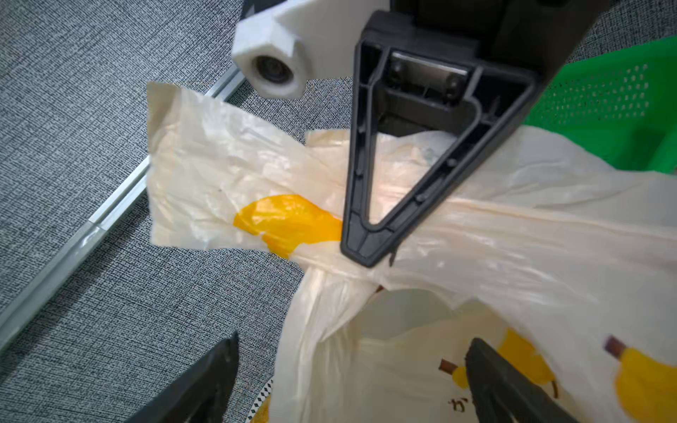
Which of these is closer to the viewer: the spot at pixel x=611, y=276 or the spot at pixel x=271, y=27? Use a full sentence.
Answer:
Looking at the spot at pixel x=611, y=276 and the spot at pixel x=271, y=27, what sits nearer the lens is the spot at pixel x=611, y=276.
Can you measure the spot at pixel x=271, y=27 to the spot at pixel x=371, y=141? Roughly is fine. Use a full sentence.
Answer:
The segment joining the spot at pixel x=271, y=27 and the spot at pixel x=371, y=141 has a length of 72 millimetres.
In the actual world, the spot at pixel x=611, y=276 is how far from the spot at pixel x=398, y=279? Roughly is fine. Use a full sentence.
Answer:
As the crow flies, the spot at pixel x=611, y=276 to the spot at pixel x=398, y=279 is 72 millimetres.
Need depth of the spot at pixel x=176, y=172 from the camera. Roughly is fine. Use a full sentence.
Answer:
The camera's distance to the spot at pixel x=176, y=172 comes out to 94 millimetres.
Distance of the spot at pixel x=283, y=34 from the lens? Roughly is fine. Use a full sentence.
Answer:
The distance from the camera to the spot at pixel x=283, y=34 is 111 millimetres.
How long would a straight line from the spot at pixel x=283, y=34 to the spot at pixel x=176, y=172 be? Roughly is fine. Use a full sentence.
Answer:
Measured point to point, the spot at pixel x=283, y=34 and the spot at pixel x=176, y=172 are 76 millimetres apart.
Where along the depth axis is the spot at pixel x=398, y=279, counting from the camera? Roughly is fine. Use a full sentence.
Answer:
Measured from the camera, the spot at pixel x=398, y=279 is 88 millimetres away.
